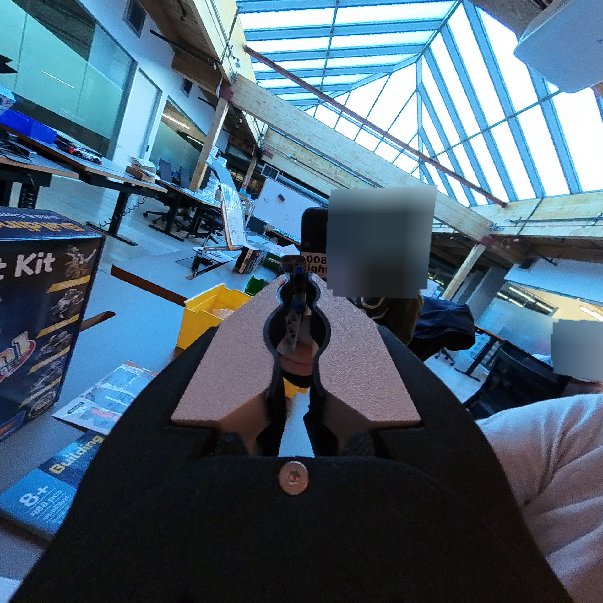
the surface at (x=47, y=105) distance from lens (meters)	3.7
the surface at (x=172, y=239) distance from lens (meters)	4.1
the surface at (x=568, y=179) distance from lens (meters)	4.7
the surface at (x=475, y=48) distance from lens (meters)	4.1
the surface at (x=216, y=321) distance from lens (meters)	0.5
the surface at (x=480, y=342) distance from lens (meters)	4.9
